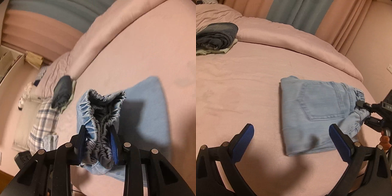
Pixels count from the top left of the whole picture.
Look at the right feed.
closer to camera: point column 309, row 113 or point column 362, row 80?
point column 309, row 113

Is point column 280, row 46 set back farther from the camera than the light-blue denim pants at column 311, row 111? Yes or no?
yes

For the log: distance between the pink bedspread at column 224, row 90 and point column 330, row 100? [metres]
0.256 m

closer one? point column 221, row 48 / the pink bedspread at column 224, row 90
the pink bedspread at column 224, row 90

